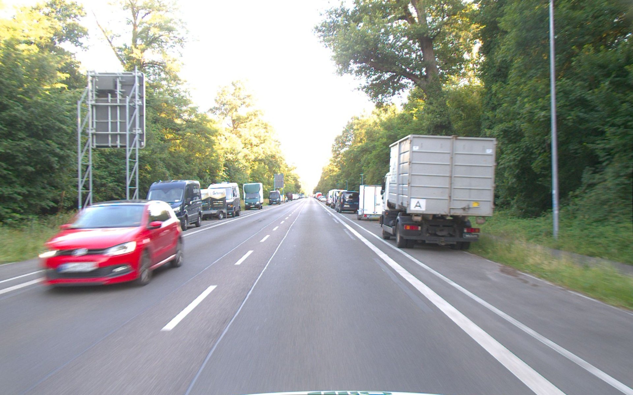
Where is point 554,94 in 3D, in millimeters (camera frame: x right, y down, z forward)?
(8343, -3395, 19060)

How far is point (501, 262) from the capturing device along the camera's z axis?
1323cm

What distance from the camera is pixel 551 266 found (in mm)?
11764

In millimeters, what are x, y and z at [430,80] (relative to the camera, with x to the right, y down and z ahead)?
(7456, -7483, 36619)

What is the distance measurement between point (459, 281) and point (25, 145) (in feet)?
65.2

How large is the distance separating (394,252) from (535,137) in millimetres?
12208

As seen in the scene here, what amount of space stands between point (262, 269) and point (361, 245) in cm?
608

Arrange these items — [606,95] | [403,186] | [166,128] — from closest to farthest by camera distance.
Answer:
[403,186], [606,95], [166,128]

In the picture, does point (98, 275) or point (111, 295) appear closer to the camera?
point (111, 295)

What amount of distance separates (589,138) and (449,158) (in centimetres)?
875

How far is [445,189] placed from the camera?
14499 millimetres

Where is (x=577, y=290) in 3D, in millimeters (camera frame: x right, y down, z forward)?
(4565, 1641, 9490)

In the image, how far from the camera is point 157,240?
10.1 m

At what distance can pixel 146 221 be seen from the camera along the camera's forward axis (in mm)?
12297

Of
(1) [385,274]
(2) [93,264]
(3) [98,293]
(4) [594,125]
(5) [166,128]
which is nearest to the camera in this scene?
(3) [98,293]

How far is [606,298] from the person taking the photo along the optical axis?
28.5 feet

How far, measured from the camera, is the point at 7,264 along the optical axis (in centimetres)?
1401

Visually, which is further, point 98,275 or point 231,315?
point 98,275

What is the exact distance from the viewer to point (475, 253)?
15409 millimetres

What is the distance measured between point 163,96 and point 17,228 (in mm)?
22153

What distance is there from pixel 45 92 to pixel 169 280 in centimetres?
1722

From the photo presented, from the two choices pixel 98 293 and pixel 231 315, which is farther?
pixel 98 293

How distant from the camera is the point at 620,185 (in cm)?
1757
